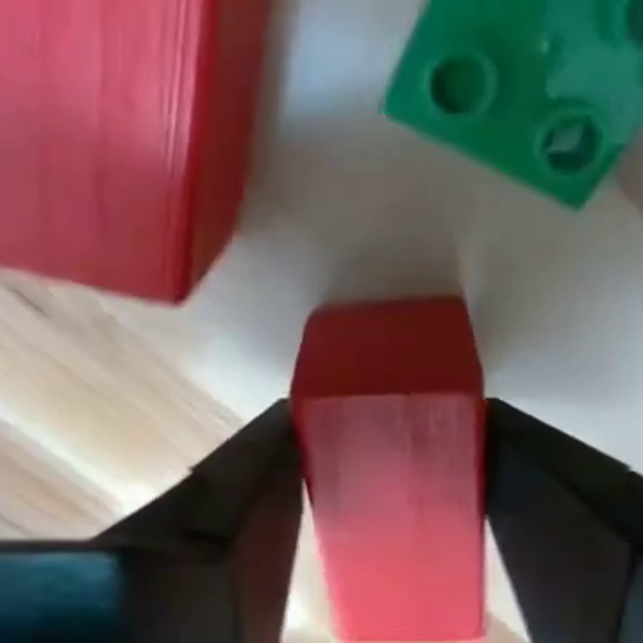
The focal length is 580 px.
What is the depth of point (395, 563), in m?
0.10
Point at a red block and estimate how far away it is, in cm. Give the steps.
Position in the image: (390, 375)
Edges: (306, 469), (483, 469)
Apparent size = 483 - 306 = 177 px
Physical size: about 2.8 cm
Distance from the camera = focal length * physical size / apparent size = 580 * 2.8 / 177 = 9.2 cm
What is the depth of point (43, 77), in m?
0.07
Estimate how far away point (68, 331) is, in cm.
12.2
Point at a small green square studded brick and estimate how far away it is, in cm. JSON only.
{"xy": [533, 77], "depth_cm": 7.3}
